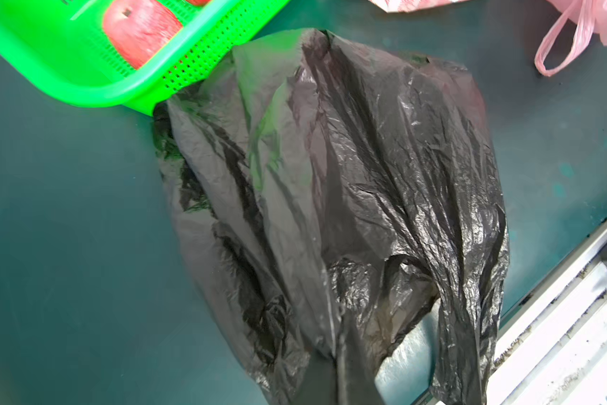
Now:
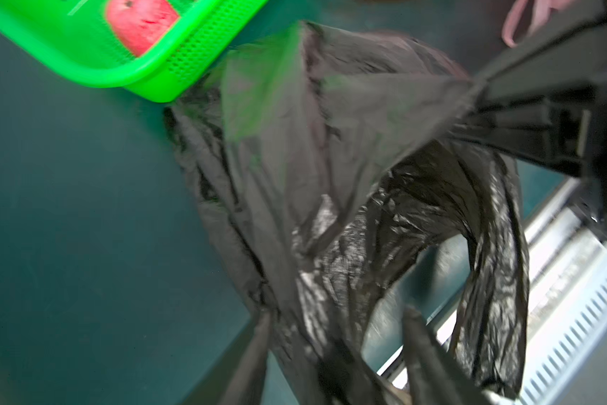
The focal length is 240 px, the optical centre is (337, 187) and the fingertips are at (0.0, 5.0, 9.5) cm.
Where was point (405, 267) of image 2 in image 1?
[417, 316]
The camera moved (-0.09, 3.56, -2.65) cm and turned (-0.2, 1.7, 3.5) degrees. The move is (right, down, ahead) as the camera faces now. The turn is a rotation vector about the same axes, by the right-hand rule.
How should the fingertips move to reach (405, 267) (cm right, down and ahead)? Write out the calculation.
Match in image 1: (417, 316)
Lens distortion: small
Corrected for the turn = (417, 316) rotated by (0.2, -1.7, -3.5) degrees = (417, 309)
Shift in y = 309 - 267 = 42 px
Pixels from centre = 309 - 187 = 122 px
Depth = (focal length * move down - pixels from centre * move ahead) / shift = (240 * 3.56 - 122 * (-2.65)) / 42 = (854.4 - (-323.3)) / 42 = 1177.7 / 42 = 28.0 cm
Right of the camera: about 7.9 cm
Down from the camera: about 8.7 cm
From the fingertips = (right, down, depth) - fingertips = (7.9, 8.7, 28.0) - (0.0, 5.0, 9.5) = (7.9, 3.7, 18.5) cm
Would the fingertips close on that exact spot? no
